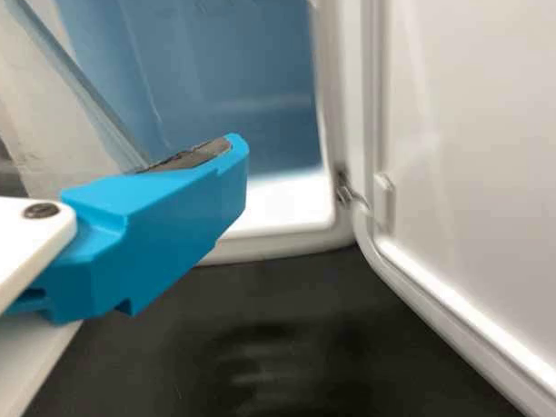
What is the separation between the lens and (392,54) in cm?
20.6

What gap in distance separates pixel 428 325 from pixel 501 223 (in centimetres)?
10.5

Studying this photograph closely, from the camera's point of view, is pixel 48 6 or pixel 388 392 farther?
pixel 48 6

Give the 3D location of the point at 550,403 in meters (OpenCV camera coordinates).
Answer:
(0.118, 0.085, 0.172)

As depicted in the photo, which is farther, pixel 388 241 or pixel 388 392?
pixel 388 241

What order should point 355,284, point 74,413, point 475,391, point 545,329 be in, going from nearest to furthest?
point 545,329 < point 475,391 < point 74,413 < point 355,284

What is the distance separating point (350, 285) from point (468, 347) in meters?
0.09

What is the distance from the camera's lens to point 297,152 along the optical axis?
1.453 feet

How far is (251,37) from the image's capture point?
0.44 m

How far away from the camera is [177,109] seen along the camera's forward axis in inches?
19.04

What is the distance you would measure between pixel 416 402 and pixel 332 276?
0.363 ft

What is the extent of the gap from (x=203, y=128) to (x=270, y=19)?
0.488 ft

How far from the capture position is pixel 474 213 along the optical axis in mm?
186

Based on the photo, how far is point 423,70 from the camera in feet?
0.62

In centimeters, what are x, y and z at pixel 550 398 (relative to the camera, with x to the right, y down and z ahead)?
(11.7, 8.2, 17.2)

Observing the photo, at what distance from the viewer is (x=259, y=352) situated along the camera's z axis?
0.844 feet

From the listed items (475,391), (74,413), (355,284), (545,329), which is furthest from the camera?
(355,284)

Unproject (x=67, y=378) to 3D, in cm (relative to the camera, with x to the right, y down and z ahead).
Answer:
(-14.2, 11.5, 26.8)

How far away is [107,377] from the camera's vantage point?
26.2cm

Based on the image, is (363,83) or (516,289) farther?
(363,83)

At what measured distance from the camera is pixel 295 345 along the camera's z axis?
257 mm

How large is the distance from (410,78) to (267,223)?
0.562 feet

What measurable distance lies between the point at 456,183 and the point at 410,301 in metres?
0.10
